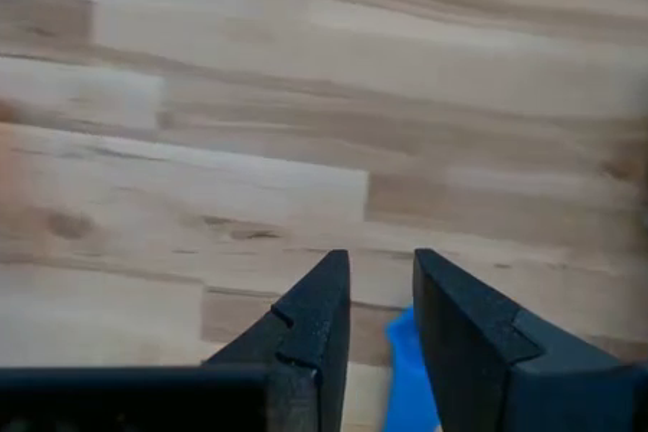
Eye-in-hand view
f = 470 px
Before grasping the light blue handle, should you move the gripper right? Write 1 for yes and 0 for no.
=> 1
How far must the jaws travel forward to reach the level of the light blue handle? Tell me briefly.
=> Roughly 136 mm ahead of the tips.
